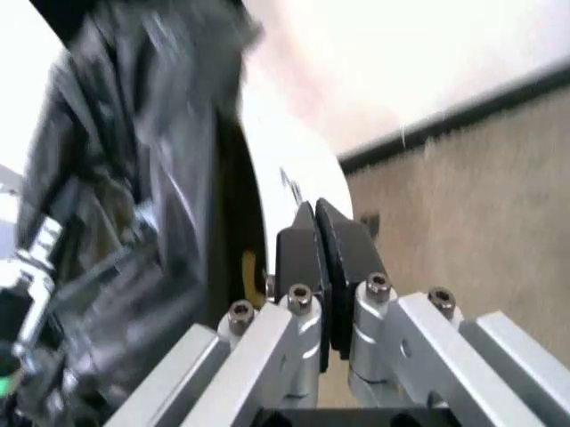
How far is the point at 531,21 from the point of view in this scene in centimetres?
41.0

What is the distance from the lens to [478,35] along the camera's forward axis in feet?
1.389

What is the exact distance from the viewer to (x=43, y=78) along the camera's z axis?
0.484 metres
